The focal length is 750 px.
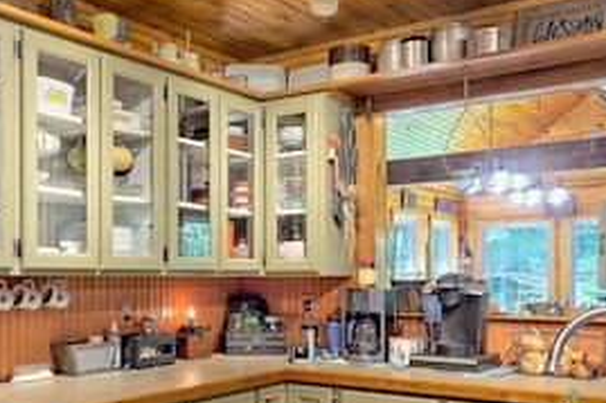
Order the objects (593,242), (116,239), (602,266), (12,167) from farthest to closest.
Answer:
1. (593,242)
2. (602,266)
3. (116,239)
4. (12,167)

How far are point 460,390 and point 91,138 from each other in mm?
1745

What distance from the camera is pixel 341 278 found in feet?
13.4

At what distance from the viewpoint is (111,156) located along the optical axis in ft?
9.81

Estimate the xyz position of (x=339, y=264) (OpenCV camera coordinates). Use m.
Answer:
(0.17, 0.33, 3.93)

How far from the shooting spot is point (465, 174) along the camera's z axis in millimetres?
5517

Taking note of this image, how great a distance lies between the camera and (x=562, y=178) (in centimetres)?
834

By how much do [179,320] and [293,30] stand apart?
5.37ft

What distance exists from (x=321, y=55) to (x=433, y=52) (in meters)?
0.80

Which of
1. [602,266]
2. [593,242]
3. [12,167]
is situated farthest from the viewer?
[593,242]

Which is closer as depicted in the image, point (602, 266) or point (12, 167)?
point (12, 167)

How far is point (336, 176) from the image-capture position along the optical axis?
3906 millimetres

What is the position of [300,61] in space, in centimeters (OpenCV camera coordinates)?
(-4, -78, 440)

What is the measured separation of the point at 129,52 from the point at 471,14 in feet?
5.80

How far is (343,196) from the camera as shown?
3948mm

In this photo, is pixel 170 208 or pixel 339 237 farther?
pixel 339 237

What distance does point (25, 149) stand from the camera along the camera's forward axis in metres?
2.60

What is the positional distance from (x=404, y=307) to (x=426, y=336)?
0.22m

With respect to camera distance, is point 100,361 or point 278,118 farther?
point 278,118

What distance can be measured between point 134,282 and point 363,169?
1387 mm

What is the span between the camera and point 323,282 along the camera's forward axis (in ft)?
13.5

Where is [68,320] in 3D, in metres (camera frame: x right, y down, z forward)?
(-1.02, 0.52, 3.13)

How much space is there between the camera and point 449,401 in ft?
10.0
